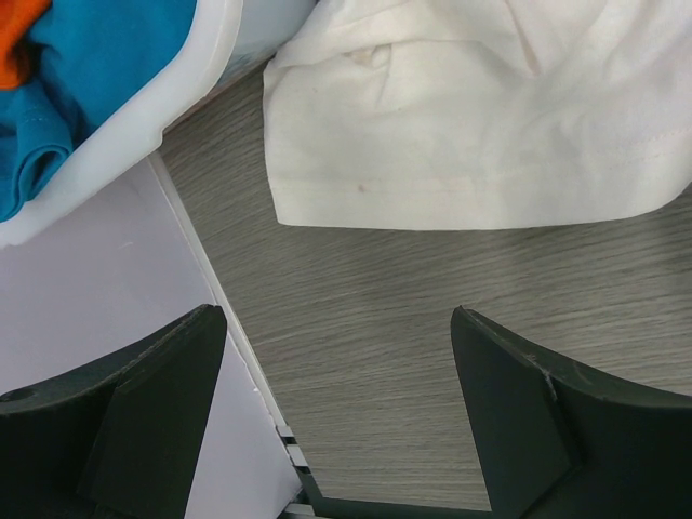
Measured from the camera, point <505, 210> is 0.18 metres away.
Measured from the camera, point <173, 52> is 0.15 metres away.
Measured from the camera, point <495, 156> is 0.18 metres away.
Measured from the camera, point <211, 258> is 0.30 metres away.
